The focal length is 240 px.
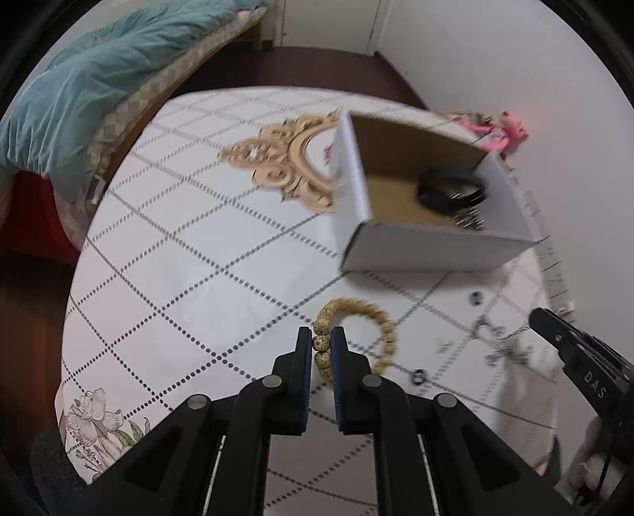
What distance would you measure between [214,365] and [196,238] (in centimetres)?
10.4

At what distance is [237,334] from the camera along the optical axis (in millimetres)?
159

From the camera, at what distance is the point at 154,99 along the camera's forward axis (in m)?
0.370

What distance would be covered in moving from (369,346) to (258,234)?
0.408 ft

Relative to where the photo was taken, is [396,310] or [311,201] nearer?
[396,310]

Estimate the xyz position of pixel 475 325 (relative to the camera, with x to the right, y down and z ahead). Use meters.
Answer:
(0.145, 0.060, 0.183)

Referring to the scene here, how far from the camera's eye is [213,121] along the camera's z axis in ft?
0.858

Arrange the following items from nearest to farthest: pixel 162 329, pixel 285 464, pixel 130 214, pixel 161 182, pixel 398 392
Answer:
pixel 398 392
pixel 285 464
pixel 162 329
pixel 130 214
pixel 161 182

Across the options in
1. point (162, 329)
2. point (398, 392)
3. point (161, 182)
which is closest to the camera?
point (398, 392)

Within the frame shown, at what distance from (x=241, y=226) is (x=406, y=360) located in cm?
17.1

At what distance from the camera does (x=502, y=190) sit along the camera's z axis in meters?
0.190

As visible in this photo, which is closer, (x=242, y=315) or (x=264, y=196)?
(x=242, y=315)

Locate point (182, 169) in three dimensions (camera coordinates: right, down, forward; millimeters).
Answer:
(-143, -97, 220)

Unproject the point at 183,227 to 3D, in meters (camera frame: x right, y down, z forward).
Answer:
(-0.117, -0.028, 0.190)

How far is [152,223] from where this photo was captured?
7.42 inches

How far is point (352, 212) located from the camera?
0.145 meters

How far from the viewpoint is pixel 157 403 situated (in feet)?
0.412

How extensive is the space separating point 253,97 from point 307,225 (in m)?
0.243

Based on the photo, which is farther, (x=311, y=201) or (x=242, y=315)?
(x=311, y=201)

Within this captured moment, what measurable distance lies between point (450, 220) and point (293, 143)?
0.191 meters

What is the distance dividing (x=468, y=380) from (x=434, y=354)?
0.046m

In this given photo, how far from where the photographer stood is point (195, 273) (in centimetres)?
17.4

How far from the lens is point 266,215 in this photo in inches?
8.05
